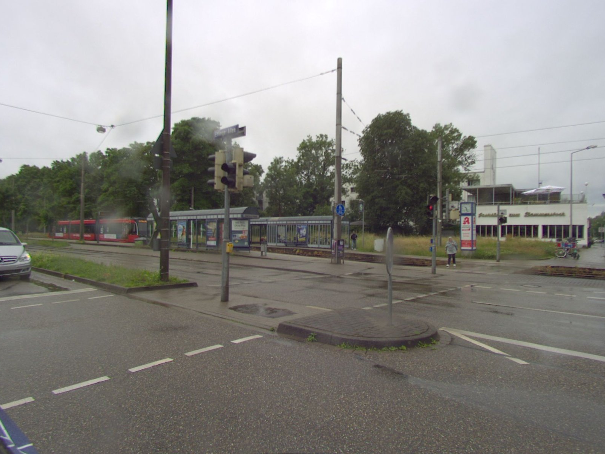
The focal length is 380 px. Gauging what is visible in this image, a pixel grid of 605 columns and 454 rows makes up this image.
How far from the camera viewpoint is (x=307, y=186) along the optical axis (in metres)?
73.0

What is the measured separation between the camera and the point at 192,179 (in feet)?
191

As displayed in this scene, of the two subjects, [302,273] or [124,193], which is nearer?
[302,273]

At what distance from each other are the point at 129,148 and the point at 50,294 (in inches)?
2485

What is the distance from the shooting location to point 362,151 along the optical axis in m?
56.5

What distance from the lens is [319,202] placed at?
74703 millimetres

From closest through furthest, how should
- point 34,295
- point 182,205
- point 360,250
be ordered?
point 34,295, point 360,250, point 182,205

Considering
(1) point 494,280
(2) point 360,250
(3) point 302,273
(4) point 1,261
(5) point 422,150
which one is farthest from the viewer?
(5) point 422,150

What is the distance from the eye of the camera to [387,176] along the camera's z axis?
52766 mm

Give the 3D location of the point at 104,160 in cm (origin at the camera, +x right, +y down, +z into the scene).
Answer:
(-4129, -1334, 7754)

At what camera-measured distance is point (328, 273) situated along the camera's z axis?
16434mm

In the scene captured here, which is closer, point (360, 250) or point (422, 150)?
point (360, 250)

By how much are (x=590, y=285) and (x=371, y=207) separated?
40.5 m

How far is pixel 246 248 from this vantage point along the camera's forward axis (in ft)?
84.2

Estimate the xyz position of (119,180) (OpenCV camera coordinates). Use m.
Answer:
(-31.41, -7.68, 63.81)

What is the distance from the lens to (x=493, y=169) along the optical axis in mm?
73578

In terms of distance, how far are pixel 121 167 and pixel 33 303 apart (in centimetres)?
6653

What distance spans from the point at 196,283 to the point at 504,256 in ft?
71.6

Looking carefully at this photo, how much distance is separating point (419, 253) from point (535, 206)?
2535 cm

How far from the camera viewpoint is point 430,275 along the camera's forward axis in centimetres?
1591

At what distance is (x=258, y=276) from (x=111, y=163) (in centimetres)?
6893

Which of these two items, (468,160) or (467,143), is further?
(468,160)

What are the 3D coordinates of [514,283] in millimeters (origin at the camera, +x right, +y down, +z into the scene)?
(7283, 1892, 13139)
